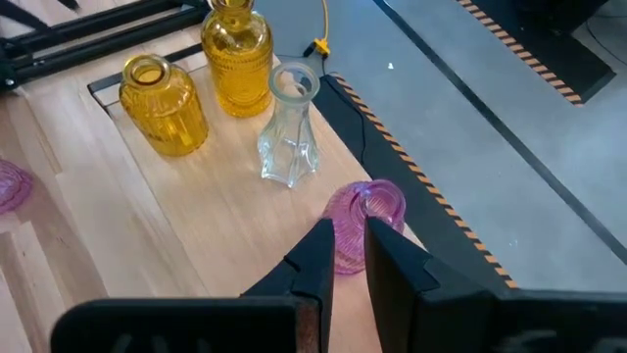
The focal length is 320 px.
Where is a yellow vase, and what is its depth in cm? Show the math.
Location: (160, 102)
Opposite edges: (132, 57), (195, 147)
Size in pixels = √((195 - 132)² + (147 - 57)²) = 110 px
Real size ≈ 9.6 cm
Depth = focal length · real size / size in pixels = 320 · 9.6 / 110 = 27.9 cm
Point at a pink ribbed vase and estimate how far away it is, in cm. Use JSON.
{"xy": [373, 199], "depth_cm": 20.0}
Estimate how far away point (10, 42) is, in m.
0.49
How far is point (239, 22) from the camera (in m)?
0.26
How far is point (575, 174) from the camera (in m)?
1.64
